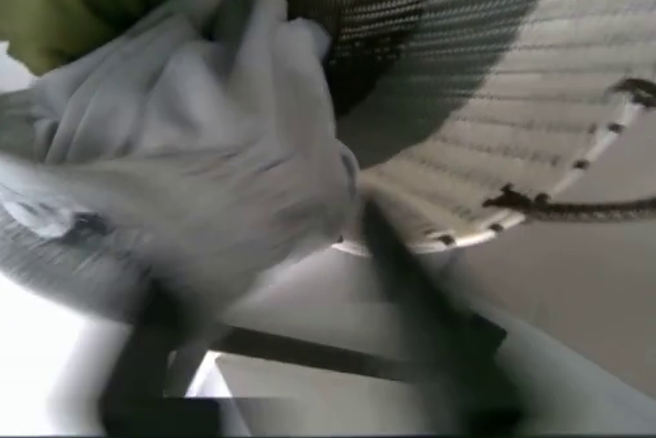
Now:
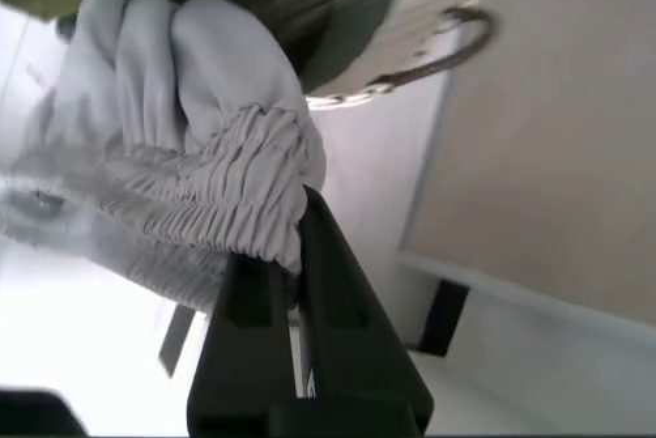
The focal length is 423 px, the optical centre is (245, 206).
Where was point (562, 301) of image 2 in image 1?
[631, 387]
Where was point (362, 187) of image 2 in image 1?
hidden
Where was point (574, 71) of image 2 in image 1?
out of view
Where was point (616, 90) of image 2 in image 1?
out of view
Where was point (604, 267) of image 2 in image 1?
out of view
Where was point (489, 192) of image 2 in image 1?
[561, 236]
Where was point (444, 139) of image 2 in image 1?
hidden
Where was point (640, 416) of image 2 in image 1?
out of view
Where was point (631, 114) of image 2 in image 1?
out of view
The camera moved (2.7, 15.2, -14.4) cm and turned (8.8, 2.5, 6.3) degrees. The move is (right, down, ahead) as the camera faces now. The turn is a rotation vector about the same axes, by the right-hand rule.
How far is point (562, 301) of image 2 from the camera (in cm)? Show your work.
In image 1: (631, 387)
Lens distortion: small
Without the rotation = (631, 387) rotated by (-8.8, -2.5, -6.3) degrees = (646, 415)
Parallax in y = 415 - 301 = 114 px
Pixels from centre = 415 - 206 = 209 px
Depth = (focal length * move down - pixels from centre * move ahead) / parallax = (423 * 15.2 - 209 * (-14.4)) / 114 = (6429.6 - (-3009.6)) / 114 = 9439.2 / 114 = 82.8 cm
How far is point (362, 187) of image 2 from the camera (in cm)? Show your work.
In image 1: hidden, so can't triangulate
Depth ~ 104.7 cm
